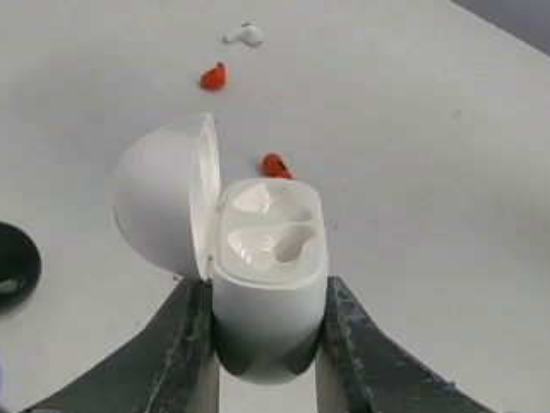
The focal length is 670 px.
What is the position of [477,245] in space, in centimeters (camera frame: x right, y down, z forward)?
(13.3, 2.6, 44.4)

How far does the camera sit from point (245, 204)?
0.428 feet

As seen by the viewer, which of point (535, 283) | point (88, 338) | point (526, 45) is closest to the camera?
point (88, 338)

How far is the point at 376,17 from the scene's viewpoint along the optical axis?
632 mm

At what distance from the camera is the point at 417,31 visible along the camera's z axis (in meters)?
0.638

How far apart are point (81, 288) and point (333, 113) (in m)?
0.245

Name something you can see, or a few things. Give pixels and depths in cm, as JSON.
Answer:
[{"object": "white charging case", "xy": [269, 254], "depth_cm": 11.9}]

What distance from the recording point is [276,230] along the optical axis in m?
0.122

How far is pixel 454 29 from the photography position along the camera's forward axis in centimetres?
66.6

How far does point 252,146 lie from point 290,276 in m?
0.337

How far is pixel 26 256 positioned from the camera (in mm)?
311

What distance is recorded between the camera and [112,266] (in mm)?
344

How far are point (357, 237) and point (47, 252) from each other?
0.183 metres

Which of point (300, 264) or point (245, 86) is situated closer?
point (300, 264)

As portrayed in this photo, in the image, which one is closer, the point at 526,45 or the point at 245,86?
the point at 245,86

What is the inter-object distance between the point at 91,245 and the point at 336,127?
8.35 inches

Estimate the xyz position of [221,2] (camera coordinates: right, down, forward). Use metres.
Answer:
(-0.045, -0.171, 0.563)

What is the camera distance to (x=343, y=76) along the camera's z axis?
0.541 m
